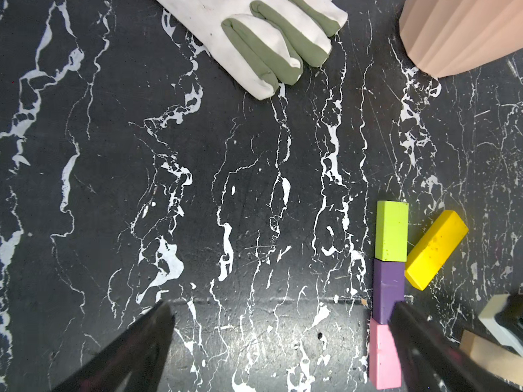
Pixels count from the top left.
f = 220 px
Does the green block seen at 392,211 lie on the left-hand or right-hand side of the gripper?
Right.

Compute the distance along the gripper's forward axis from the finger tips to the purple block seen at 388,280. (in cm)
About 10.8 centimeters.

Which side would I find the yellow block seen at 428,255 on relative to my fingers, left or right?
Right.

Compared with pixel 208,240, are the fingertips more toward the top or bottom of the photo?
Bottom.

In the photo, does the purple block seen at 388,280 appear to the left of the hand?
No.

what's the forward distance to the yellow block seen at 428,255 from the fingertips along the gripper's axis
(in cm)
About 12.8 centimeters.

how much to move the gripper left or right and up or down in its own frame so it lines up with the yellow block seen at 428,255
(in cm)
Right 15.9 centimeters; down 8.6 centimeters.

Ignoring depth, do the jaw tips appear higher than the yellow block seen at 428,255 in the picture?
No.

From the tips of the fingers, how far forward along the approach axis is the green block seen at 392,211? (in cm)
About 14.4 centimeters.

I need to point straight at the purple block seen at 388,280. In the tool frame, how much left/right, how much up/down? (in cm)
Right 10.9 centimeters; down 10.0 centimeters.

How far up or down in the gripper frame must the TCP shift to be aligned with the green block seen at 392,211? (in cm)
Down 4.2 centimeters.

